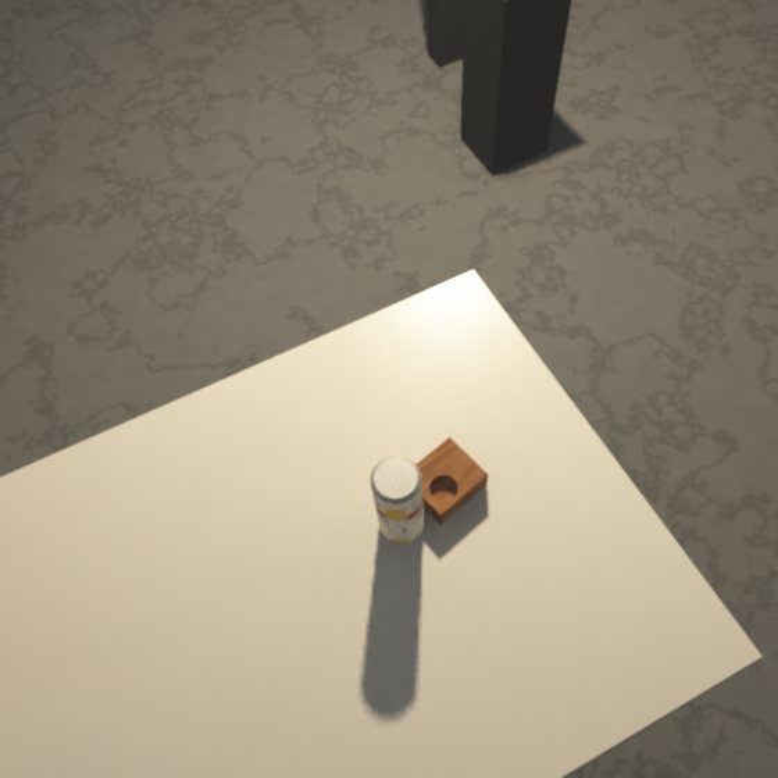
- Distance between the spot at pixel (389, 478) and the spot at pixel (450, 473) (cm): 13.0
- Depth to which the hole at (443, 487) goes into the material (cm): 1.3
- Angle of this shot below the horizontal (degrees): 59
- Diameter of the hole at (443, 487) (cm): 3.3
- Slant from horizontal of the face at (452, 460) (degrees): 0
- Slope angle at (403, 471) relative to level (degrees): 0
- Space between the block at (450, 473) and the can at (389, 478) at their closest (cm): 0.6
